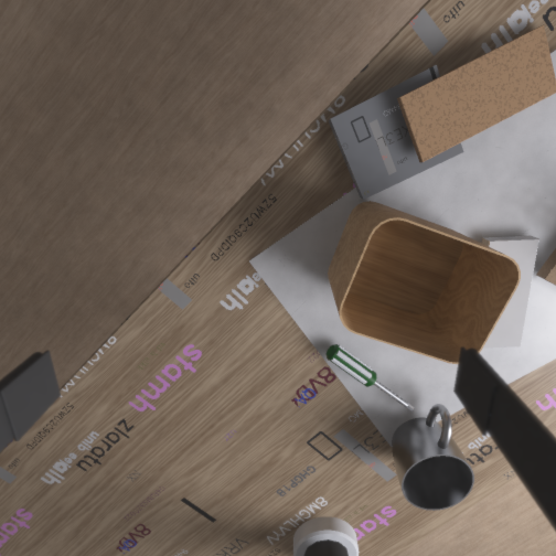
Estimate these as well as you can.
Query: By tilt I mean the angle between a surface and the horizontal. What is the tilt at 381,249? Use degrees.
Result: 0°
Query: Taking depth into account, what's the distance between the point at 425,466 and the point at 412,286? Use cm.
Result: 24.4cm
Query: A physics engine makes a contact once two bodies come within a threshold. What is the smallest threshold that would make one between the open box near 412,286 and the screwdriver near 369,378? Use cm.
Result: 5.8cm
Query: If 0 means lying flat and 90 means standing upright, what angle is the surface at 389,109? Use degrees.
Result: 0°
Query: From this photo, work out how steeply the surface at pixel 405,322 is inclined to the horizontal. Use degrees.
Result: 90°
